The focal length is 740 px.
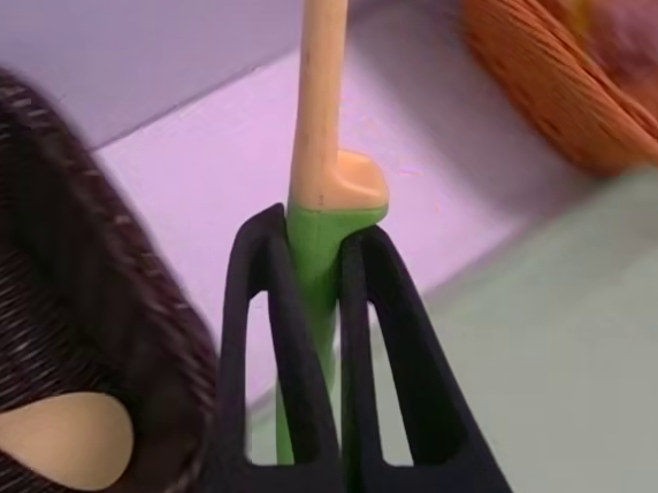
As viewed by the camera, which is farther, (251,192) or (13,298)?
(251,192)

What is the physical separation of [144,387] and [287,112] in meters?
0.192

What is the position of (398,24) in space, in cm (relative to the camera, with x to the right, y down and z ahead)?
(4.1, -13.6, 46.4)

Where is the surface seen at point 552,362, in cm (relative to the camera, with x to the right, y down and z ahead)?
(10.9, 5.7, 38.0)

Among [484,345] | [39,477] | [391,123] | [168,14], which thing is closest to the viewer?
[39,477]

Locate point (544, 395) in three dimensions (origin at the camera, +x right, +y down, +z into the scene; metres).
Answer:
(0.103, 0.073, 0.372)

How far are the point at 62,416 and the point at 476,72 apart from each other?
308 mm

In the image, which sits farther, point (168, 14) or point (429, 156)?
point (429, 156)

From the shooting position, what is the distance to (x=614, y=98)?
362 millimetres

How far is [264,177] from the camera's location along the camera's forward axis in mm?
404

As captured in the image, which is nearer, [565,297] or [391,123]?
[565,297]

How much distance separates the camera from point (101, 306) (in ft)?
1.003

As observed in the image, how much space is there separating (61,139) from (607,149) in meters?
0.272

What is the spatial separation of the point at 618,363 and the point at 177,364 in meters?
0.234

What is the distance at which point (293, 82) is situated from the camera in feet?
1.429

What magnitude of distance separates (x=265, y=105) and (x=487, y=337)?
176mm

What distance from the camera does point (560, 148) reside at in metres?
0.437

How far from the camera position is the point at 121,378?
0.324m

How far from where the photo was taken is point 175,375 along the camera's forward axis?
262mm

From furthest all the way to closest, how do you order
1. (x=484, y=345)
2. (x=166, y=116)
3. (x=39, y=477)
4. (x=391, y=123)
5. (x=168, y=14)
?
(x=391, y=123) → (x=166, y=116) → (x=484, y=345) → (x=168, y=14) → (x=39, y=477)

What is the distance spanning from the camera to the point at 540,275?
0.397m

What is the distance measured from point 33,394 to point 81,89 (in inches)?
5.74

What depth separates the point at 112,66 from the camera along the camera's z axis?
13.60 inches
